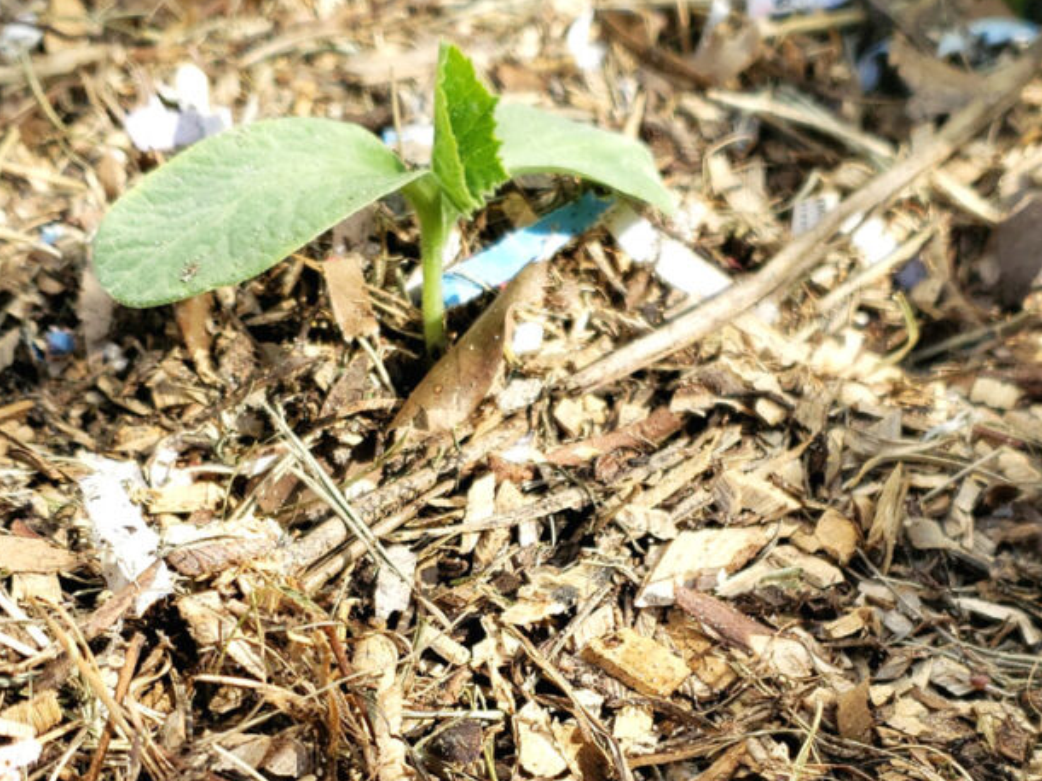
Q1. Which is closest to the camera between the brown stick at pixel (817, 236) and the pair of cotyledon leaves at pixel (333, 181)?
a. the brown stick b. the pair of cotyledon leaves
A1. b

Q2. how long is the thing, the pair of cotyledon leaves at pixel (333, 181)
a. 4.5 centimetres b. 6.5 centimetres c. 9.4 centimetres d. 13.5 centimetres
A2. c

